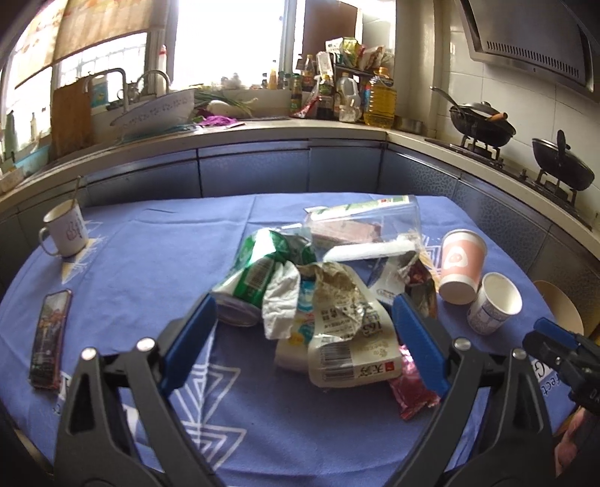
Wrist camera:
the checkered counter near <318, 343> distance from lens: Checkered counter not found
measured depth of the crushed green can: 20.1 cm
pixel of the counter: <256, 129>
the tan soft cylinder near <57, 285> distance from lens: Not in view
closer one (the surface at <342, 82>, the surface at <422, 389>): The surface at <422, 389>
